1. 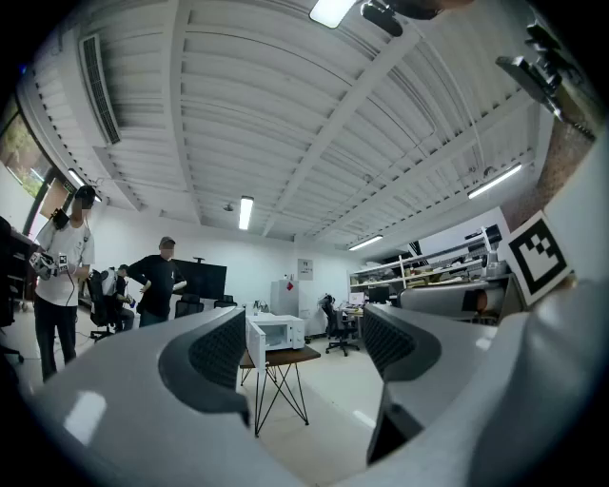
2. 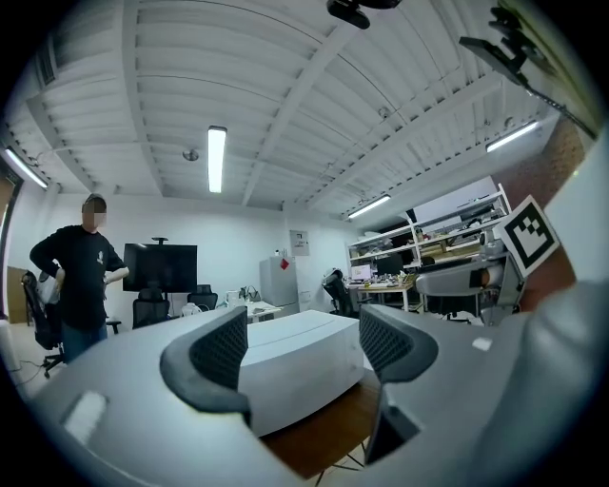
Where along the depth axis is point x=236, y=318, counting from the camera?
Roughly 7 cm.
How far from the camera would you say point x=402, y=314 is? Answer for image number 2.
That's 6 cm.
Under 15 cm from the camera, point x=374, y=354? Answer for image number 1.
Yes
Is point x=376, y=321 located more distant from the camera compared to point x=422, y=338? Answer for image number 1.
Yes
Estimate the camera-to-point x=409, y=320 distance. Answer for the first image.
Maybe 5 cm.
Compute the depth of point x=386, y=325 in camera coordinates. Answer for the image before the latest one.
That's 6 cm.
